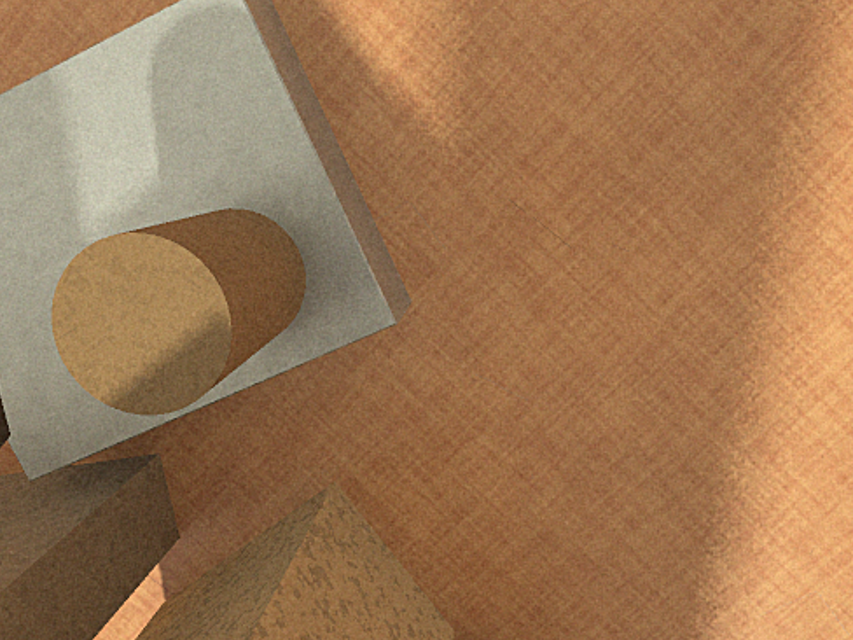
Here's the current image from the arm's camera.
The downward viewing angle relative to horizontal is 76 deg.
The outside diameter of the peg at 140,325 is 0.033 metres.
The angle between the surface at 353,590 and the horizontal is 90 deg.
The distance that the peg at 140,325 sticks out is 0.049 metres.
